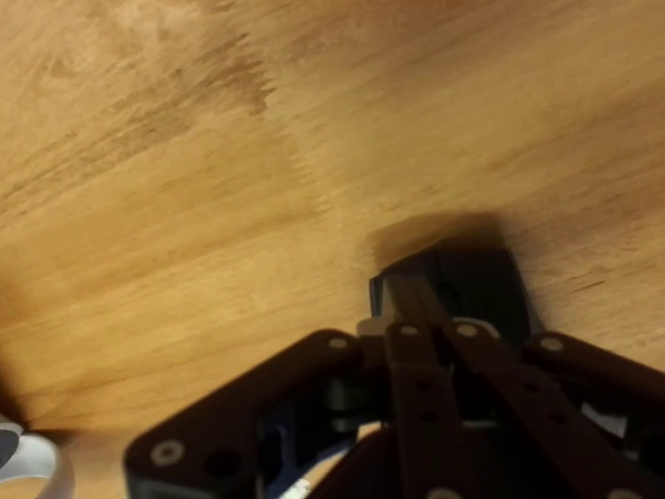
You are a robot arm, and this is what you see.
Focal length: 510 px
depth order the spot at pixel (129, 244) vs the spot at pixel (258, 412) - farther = spot at pixel (129, 244)
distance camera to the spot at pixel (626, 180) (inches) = 7
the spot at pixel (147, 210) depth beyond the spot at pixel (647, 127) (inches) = 1
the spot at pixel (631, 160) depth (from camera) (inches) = 7
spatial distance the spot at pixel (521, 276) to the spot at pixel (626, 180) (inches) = 2
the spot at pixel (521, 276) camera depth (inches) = 8
